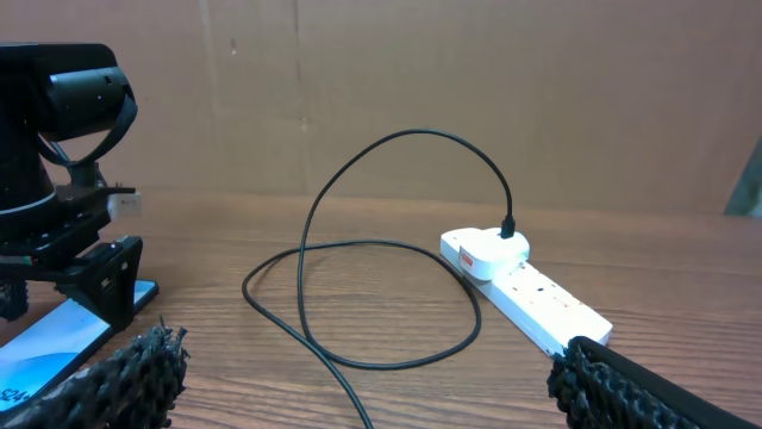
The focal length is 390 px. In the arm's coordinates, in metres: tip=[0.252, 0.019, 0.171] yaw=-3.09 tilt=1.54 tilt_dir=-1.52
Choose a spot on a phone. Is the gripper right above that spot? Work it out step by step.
Phone: pixel (60, 343)
Going straight down, the gripper lands: below the picture
Error right in the picture: about -0.271 m
Error up in the picture: about 0.172 m
Picture right, in the arm's axes = (cos(yaw), sin(yaw)) = (cos(-3.09), sin(-3.09)) = (-0.999, -0.052)
Picture up, in the arm's axes = (-sin(yaw), cos(yaw)) = (0.052, -0.999)
Move = error right * picture right + error up * picture up = -0.271 * (-0.999, -0.052) + 0.172 * (0.052, -0.999) = (0.280, -0.158) m
Goal = tip + move = (0.252, 0.019) + (0.280, -0.158) = (0.532, -0.139) m
Length of the move = sqrt(0.280^2 + (-0.158)^2) = 0.322 m
Lined up (within 0.02 m)? 0.322 >= 0.02, so no
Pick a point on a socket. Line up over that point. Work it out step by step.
Socket: pixel (537, 296)
Going straight down, the gripper lands: below the picture
Error right in the picture: about 0.152 m
Error up in the picture: about 0.222 m
Picture right, in the arm's axes = (cos(yaw), sin(yaw)) = (cos(-3.09), sin(-3.09)) = (-0.999, -0.052)
Picture up, in the arm's axes = (-sin(yaw), cos(yaw)) = (0.052, -0.999)
Move = error right * picture right + error up * picture up = 0.152 * (-0.999, -0.052) + 0.222 * (0.052, -0.999) = (-0.140, -0.230) m
Goal = tip + move = (0.252, 0.019) + (-0.140, -0.230) = (0.112, -0.211) m
Length of the move = sqrt((-0.140)^2 + (-0.230)^2) = 0.269 m
Already lined up (within 0.02 m)? 0.269 >= 0.02, so no
